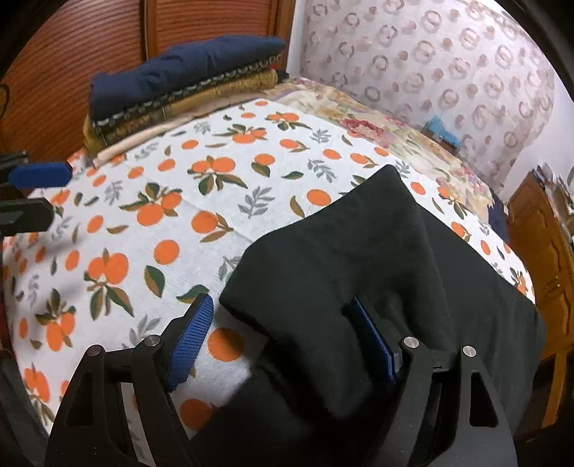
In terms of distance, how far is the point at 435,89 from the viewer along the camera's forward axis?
3.688 ft

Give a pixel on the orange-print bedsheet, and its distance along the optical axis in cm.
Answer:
[151, 215], 15.7 cm

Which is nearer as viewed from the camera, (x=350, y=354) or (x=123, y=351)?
(x=123, y=351)

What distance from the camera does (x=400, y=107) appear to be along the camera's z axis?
1.430m

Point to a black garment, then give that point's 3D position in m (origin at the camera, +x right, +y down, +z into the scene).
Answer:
[377, 258], at (0.055, 0.012, 0.119)

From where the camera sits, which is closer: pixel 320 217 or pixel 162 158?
pixel 320 217

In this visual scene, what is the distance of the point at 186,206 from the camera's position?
6.50 inches

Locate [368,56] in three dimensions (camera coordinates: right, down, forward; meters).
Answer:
(0.731, -1.510, 1.272)

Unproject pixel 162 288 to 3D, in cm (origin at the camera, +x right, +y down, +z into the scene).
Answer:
(-7.6, 3.2, 12.5)

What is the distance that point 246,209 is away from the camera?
0.548ft

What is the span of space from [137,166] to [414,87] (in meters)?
1.969

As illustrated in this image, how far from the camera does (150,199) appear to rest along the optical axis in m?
0.167

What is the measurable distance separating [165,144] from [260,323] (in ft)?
0.742

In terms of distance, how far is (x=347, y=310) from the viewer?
10.2cm

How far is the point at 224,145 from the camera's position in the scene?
21.7cm

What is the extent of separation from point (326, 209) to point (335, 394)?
114 mm

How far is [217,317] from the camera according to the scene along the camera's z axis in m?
0.119

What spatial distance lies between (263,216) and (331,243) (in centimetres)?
5.9

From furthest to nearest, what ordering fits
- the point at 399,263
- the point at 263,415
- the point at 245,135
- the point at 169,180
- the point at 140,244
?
the point at 245,135 → the point at 169,180 → the point at 140,244 → the point at 399,263 → the point at 263,415
